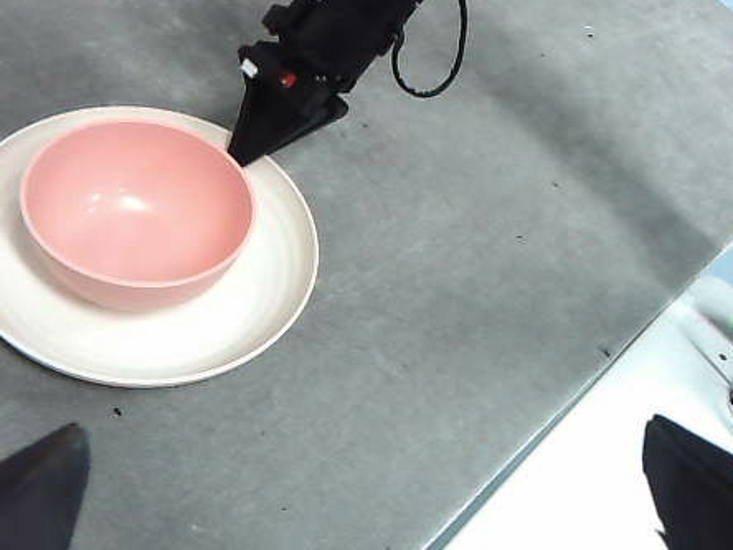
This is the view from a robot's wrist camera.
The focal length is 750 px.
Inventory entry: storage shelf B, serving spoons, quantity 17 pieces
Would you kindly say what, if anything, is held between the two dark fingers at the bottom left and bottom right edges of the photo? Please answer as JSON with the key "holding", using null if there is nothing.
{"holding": null}

Is the bowl at [134, 210] out past 0.3m from the camera? Return a boolean.
True

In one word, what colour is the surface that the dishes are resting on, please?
Grey

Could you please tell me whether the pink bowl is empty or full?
It is empty

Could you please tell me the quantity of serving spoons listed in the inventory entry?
17 pieces

